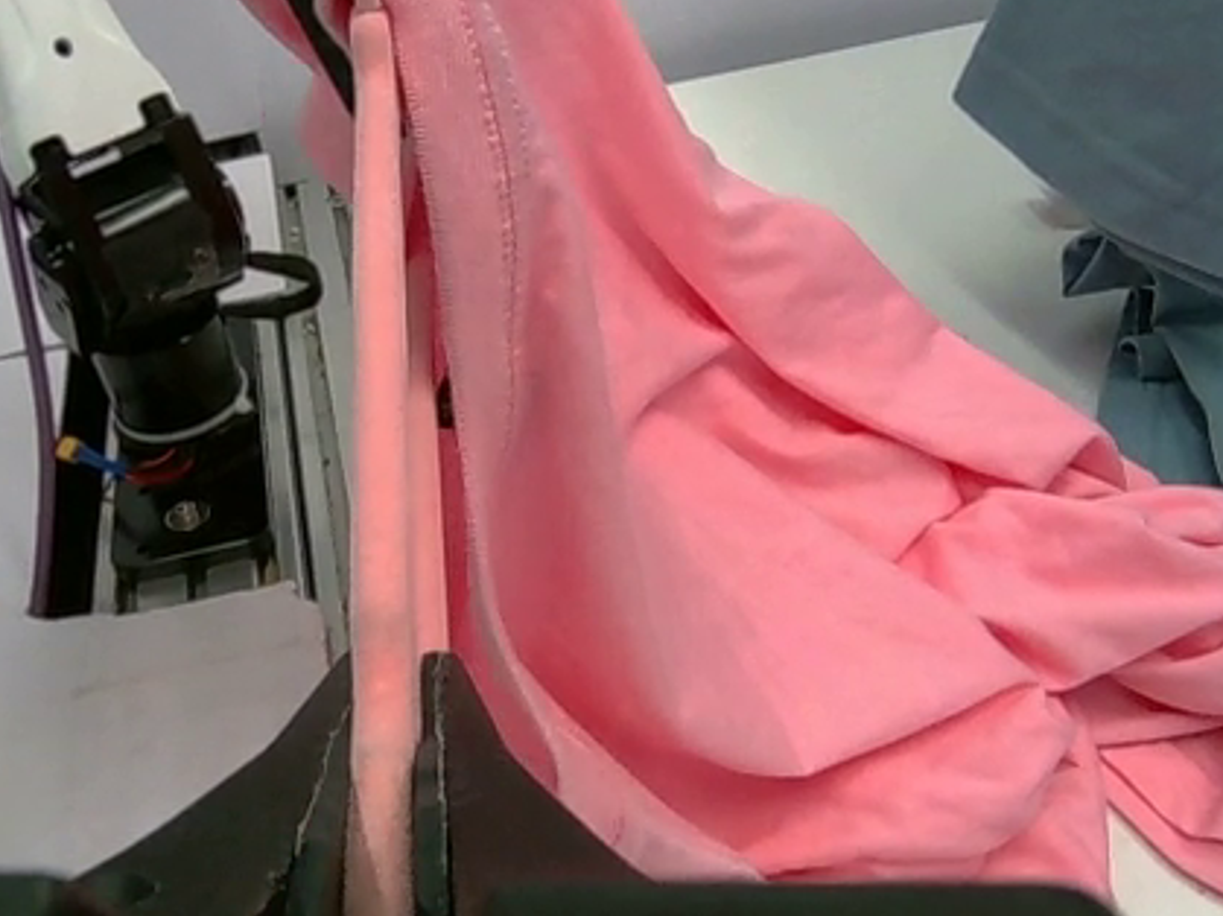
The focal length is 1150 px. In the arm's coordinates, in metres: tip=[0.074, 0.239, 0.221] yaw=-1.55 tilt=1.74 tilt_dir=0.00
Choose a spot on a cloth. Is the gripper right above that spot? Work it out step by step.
Cloth: pixel (1046, 625)
Where the gripper would land: below the image
Offset right in the image ≈ 0.162 m
Offset up in the image ≈ 0.140 m
Image right, in the arm's axes = (cos(yaw), sin(yaw)) = (cos(-1.55), sin(-1.55)) = (0.021, -1.000)
Image up, in the arm's axes = (-sin(yaw), cos(yaw)) = (1.000, 0.021)
Move = offset right × image right + offset up × image up = 0.162 × (0.021, -1.000) + 0.140 × (1.000, 0.021) = (0.143, -0.159) m
Goal = tip + move = (0.074, 0.239) + (0.143, -0.159) = (0.217, 0.080) m
Distance to move = √(0.143² + (-0.159)²) = 0.214 m
Lined up (within 0.02 m)? 0.214 ≥ 0.02, so no
